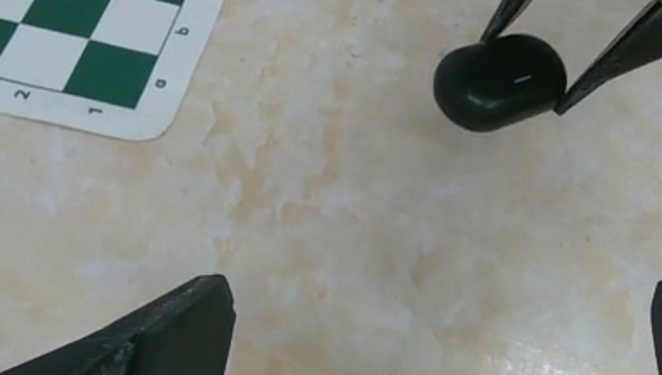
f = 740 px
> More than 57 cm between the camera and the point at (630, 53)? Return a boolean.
false
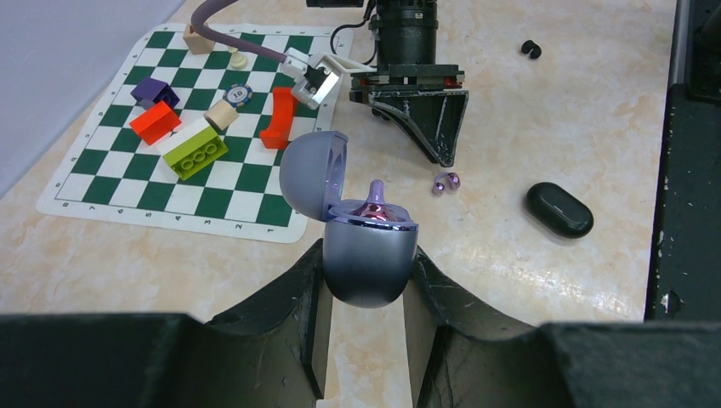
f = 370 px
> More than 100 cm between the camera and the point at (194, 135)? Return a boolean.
false
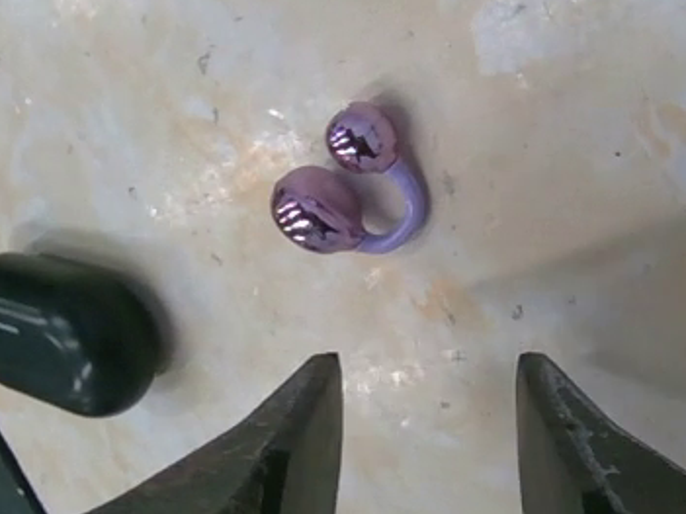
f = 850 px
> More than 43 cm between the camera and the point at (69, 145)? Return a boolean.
false
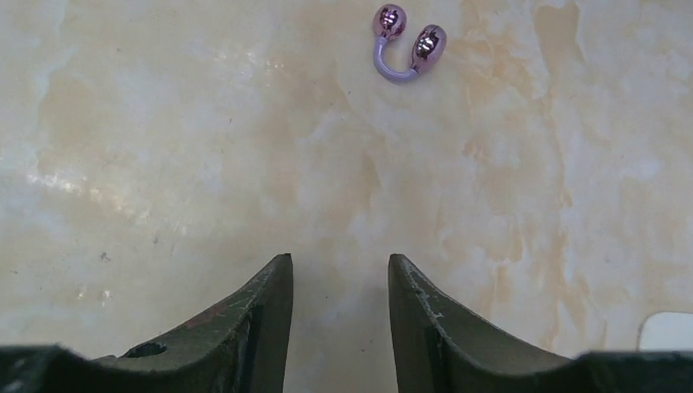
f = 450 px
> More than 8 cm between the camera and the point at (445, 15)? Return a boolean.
true
